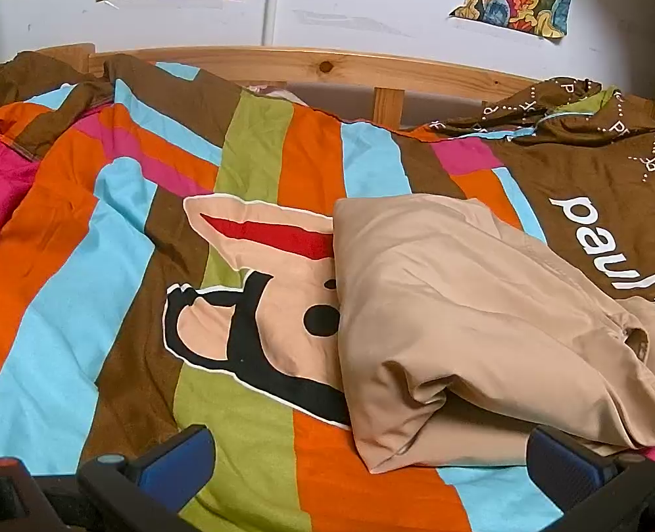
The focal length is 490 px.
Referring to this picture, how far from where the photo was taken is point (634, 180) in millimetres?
616

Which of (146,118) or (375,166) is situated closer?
(146,118)

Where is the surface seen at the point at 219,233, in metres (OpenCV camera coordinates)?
(-0.111, -0.034, 0.498)

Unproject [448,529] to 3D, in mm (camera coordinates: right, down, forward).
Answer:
(64, 141, 230)

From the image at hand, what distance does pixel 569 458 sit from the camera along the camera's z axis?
0.10 m

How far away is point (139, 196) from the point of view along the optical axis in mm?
441

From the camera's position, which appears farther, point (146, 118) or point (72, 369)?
point (146, 118)

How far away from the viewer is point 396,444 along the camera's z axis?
0.929ft

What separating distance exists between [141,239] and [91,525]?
35.2cm

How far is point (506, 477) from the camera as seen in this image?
0.28 meters

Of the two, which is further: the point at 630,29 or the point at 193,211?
the point at 630,29

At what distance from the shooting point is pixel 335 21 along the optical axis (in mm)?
756

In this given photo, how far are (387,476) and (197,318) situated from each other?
0.657 ft

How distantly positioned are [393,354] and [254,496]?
0.11 m

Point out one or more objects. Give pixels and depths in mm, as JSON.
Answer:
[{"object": "striped multicolour duvet", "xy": [56, 283], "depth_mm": 314}, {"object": "folded beige cloth garment", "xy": [492, 323], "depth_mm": 289}]

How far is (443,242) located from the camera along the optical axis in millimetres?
370

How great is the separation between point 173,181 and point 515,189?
438mm

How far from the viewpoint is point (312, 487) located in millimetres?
253
